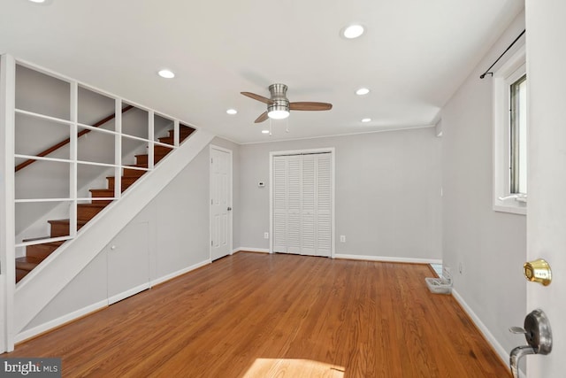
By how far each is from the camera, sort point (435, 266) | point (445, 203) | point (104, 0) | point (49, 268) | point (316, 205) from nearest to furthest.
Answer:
point (104, 0) → point (49, 268) → point (445, 203) → point (435, 266) → point (316, 205)

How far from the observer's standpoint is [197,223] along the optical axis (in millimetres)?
4289

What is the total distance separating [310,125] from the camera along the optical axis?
4195 mm

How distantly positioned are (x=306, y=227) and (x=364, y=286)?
193 centimetres

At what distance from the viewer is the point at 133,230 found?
3.19 m

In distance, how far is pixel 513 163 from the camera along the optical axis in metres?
1.89

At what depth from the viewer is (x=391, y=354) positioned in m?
1.97

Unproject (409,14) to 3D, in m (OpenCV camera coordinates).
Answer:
(0.83, -1.14, 1.62)

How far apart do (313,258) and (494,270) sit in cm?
321

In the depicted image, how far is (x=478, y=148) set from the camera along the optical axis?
2262mm

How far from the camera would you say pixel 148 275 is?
339cm

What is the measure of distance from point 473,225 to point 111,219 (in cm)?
387

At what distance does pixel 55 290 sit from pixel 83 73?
82.9 inches

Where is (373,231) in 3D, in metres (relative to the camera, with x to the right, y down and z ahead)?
(1.71, 0.80, 4.68)

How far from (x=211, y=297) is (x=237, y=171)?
9.92 feet

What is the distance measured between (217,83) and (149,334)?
2.52 meters

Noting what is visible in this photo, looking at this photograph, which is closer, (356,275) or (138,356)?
(138,356)

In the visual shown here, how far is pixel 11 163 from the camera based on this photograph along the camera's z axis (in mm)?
2066

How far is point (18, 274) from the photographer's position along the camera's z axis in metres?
2.33

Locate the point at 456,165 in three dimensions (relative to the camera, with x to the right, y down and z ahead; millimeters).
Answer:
(1994, -274, 2842)

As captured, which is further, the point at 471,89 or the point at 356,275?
the point at 356,275

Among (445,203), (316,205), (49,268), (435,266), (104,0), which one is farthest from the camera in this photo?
(316,205)

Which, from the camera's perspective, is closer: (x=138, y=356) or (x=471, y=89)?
(x=138, y=356)
